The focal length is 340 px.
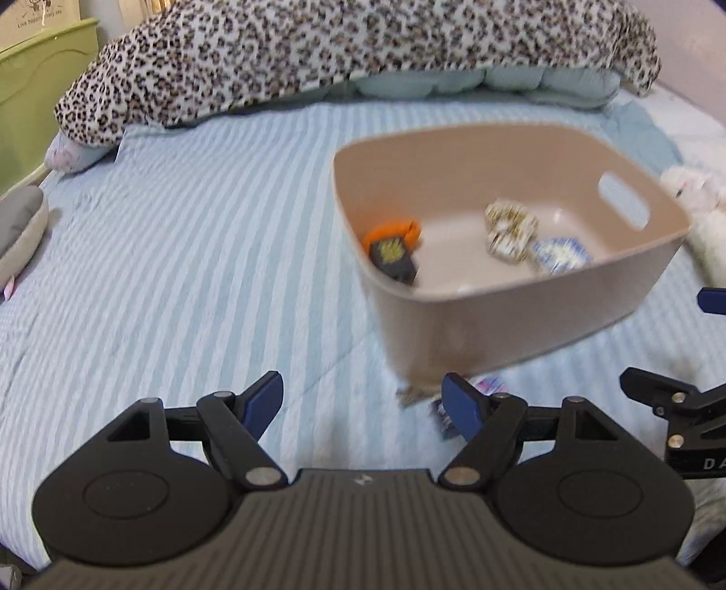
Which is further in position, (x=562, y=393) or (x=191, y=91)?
(x=191, y=91)

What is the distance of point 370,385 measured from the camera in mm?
250

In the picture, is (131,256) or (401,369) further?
(131,256)

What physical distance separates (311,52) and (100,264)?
1.741 feet

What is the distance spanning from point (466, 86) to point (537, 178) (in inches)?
17.96

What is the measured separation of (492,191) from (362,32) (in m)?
0.442

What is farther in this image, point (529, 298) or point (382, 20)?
point (382, 20)

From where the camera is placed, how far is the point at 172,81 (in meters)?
0.530

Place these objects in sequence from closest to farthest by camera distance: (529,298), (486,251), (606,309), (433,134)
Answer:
(529,298) < (606,309) < (433,134) < (486,251)

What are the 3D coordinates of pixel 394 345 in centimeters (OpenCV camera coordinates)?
(1.9, 3.1, 21.2)

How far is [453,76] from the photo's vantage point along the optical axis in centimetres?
60.2

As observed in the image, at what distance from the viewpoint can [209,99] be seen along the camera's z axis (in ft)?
1.890

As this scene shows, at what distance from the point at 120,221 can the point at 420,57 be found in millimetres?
616

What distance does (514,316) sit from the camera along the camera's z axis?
180 mm

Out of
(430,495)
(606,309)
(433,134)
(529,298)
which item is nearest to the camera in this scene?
(430,495)

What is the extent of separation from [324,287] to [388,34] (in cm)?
53.5

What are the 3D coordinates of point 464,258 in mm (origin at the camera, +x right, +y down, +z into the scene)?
(102, -39, 332)

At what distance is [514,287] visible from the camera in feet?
0.511

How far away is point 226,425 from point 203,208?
1.335 feet

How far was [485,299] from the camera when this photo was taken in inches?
6.29

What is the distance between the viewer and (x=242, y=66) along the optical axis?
1.754 feet

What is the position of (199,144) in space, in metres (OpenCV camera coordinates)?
(-0.327, -0.303, 0.564)

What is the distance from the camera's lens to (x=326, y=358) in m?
0.266
